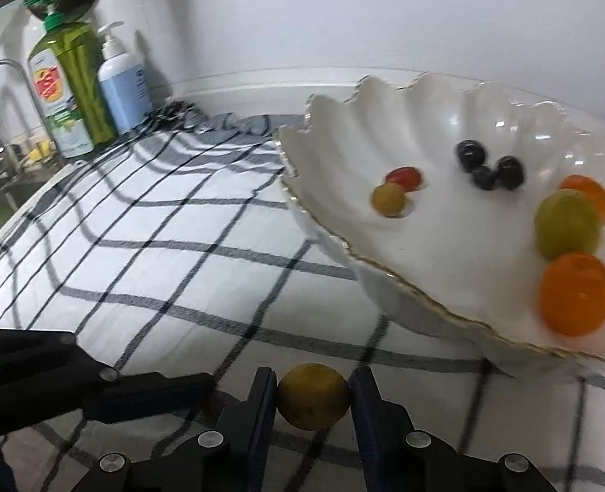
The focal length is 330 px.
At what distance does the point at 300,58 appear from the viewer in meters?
0.352

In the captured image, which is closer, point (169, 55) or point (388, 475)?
point (388, 475)

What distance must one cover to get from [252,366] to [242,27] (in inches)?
14.88

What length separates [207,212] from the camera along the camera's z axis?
260 millimetres

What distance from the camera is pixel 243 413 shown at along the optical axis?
3.47 inches

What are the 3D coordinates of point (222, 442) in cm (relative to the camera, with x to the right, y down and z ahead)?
(-2.1, 4.9, 7.2)

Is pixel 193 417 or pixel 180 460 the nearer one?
pixel 180 460

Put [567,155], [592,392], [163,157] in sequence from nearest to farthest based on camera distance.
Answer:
[592,392], [567,155], [163,157]

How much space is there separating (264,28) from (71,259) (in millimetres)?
322

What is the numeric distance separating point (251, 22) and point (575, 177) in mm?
368

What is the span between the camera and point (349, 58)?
0.334m

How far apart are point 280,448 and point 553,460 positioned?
0.129 m

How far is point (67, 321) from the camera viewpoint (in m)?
0.194

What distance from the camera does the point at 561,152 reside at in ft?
0.712

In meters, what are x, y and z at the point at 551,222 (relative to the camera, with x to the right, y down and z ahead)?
(0.149, -0.019, 0.161)

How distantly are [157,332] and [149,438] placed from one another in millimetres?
64

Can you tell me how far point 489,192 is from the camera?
227mm

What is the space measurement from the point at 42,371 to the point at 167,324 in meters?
0.087

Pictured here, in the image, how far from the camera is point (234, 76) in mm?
391

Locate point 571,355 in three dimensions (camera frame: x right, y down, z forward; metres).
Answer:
(0.075, 0.028, 0.066)

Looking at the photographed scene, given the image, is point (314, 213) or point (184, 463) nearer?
point (184, 463)

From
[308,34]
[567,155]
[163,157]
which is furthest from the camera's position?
[163,157]

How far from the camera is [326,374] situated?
0.367ft
